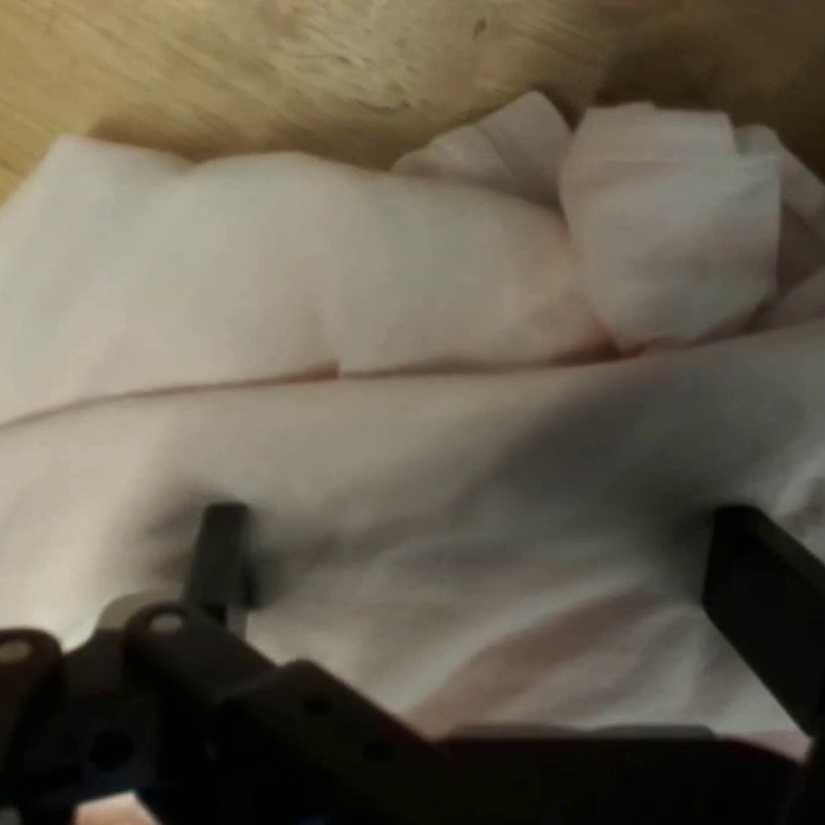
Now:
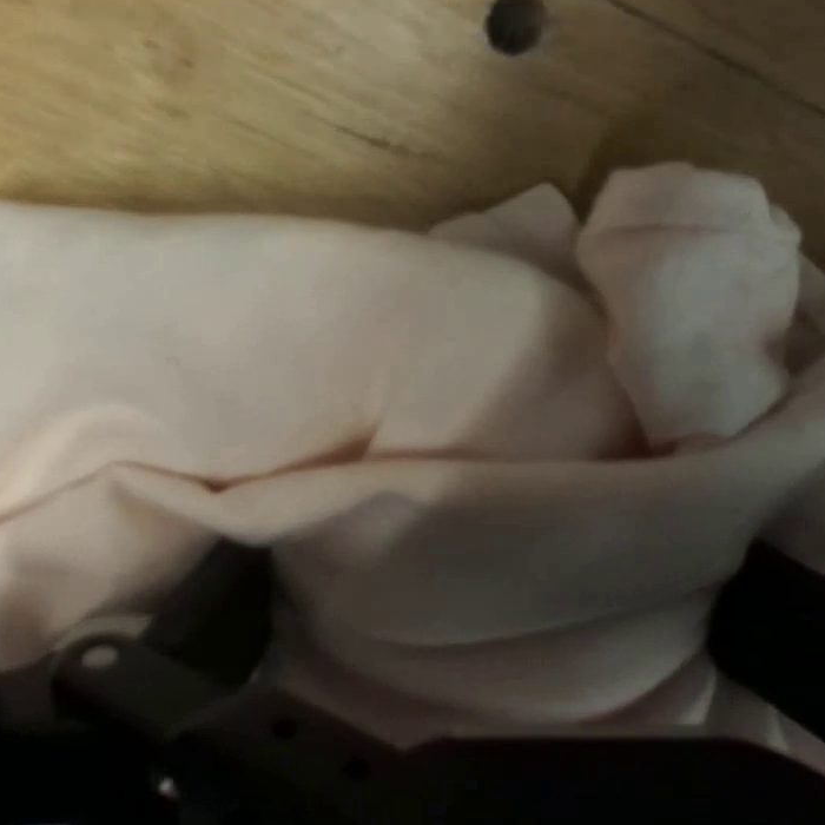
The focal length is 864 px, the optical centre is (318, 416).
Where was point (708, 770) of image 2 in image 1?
on the gripper
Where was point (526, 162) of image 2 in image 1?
out of view
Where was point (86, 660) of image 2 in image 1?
on the gripper
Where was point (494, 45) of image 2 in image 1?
out of view
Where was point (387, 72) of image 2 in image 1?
out of view
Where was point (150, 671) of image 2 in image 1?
on the gripper
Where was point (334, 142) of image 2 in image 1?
out of view
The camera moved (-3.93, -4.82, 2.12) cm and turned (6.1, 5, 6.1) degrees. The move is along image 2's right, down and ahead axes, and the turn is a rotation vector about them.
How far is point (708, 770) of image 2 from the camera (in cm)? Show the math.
Match in image 1: it moves with the camera, so can't triangulate
Estimated depth ≈ 9.1 cm
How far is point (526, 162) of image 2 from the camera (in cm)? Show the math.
Match in image 1: out of view, so can't triangulate
Estimated depth ≈ 14.3 cm
